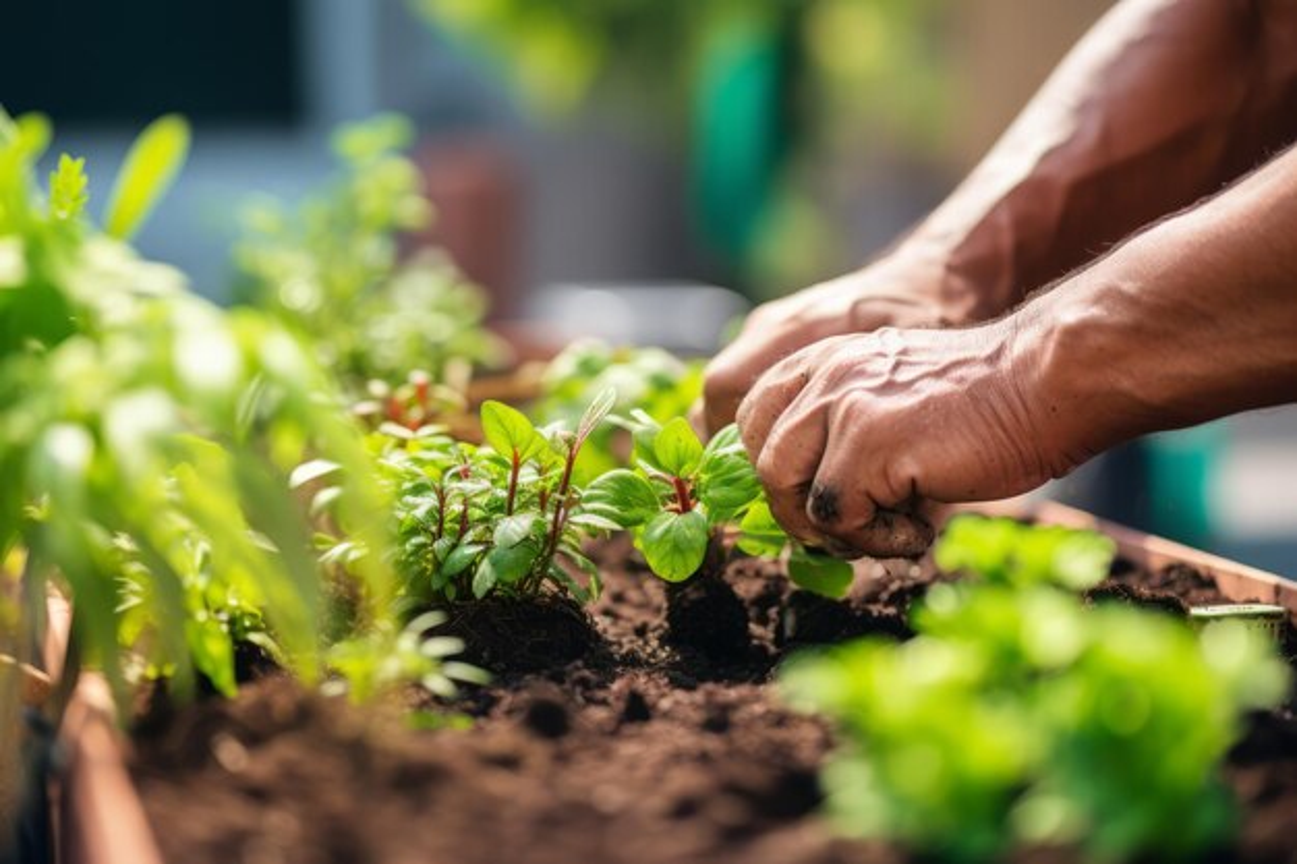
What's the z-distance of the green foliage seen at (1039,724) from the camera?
24.8 inches
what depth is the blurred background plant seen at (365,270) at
52.8 inches
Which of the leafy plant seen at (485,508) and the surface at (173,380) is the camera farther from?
the leafy plant seen at (485,508)
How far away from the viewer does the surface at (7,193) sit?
30.7 inches
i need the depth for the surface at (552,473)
36.1 inches
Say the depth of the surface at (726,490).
35.7 inches
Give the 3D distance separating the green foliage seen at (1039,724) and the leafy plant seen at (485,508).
12.9 inches
